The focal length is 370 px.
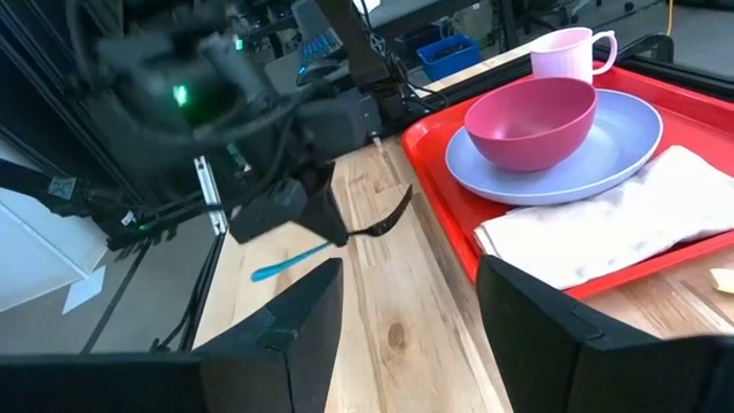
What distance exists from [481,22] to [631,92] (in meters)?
3.34

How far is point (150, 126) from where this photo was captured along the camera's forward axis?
0.775 feet

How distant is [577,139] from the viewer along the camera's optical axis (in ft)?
1.33

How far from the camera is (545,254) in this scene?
35.9 cm

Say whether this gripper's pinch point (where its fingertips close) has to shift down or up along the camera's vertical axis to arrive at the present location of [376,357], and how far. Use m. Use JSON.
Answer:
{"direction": "down", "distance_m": 0.123}

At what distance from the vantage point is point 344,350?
372 mm

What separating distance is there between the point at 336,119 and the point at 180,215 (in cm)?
59.5

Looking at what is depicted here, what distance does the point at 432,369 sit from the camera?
1.058 ft

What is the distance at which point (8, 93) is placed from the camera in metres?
2.47

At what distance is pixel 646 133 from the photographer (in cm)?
42.6

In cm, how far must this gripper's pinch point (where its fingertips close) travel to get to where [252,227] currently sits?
19.0

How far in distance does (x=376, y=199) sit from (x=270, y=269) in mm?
188

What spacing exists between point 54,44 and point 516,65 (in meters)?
3.08

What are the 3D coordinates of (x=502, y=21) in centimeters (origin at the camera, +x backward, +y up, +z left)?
(-294.8, 148.8, -102.5)

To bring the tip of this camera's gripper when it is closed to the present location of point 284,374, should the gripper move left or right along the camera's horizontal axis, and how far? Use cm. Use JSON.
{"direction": "left", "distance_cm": 2.4}

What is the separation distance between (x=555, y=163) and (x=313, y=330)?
426 mm

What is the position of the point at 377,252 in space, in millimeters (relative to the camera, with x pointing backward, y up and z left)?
(-474, -57, -5)

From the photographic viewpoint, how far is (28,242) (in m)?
2.56

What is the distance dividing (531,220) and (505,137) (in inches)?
6.21

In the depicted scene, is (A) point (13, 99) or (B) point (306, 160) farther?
(A) point (13, 99)

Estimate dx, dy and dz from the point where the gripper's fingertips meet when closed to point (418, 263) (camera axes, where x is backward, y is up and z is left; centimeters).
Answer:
(-32.4, -4.6, -4.0)

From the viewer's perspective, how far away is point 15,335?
7.771 ft

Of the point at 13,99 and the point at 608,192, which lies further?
the point at 13,99

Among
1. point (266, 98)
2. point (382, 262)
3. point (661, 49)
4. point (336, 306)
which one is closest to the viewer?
point (336, 306)

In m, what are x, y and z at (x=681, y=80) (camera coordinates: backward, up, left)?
(-0.517, 0.178, -0.432)

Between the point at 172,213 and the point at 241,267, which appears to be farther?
the point at 172,213

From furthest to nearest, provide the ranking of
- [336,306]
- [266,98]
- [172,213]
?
[172,213]
[266,98]
[336,306]
